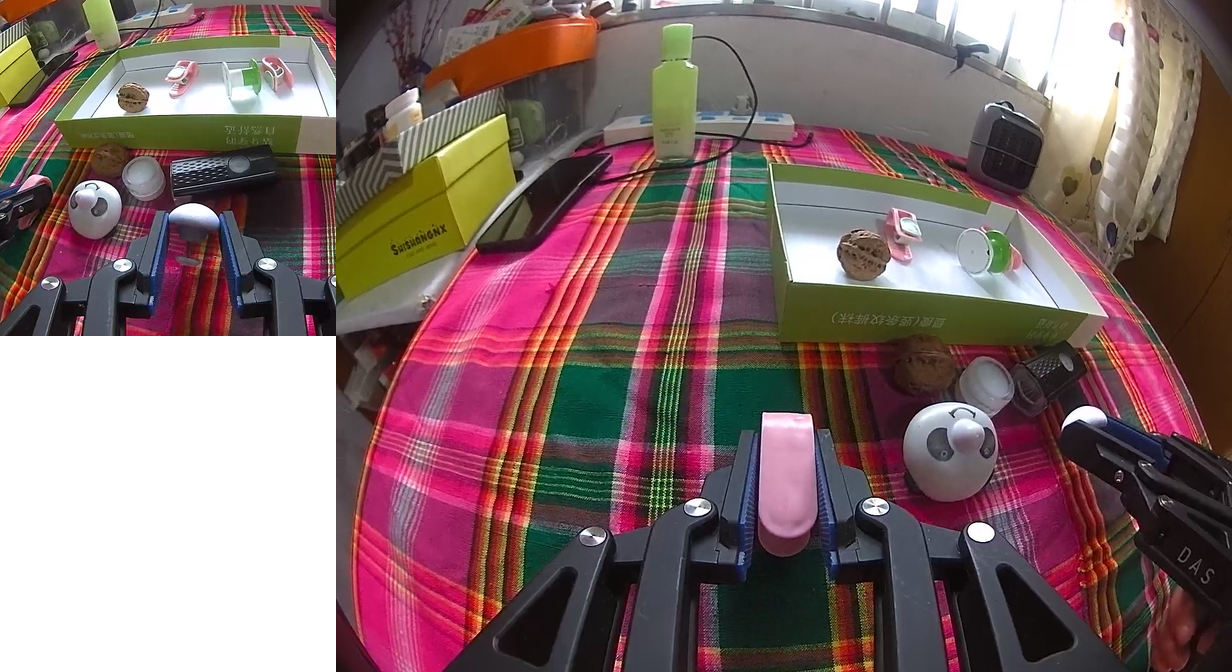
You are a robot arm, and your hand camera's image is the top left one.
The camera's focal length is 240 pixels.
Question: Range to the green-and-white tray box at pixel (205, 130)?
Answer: Approximately 16.8 centimetres.

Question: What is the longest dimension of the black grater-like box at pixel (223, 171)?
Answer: Approximately 6.5 centimetres.

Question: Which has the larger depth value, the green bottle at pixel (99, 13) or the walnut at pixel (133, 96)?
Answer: The green bottle.

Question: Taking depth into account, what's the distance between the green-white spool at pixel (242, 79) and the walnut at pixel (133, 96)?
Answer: Approximately 10.4 centimetres.

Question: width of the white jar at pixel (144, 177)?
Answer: Approximately 2.7 centimetres.

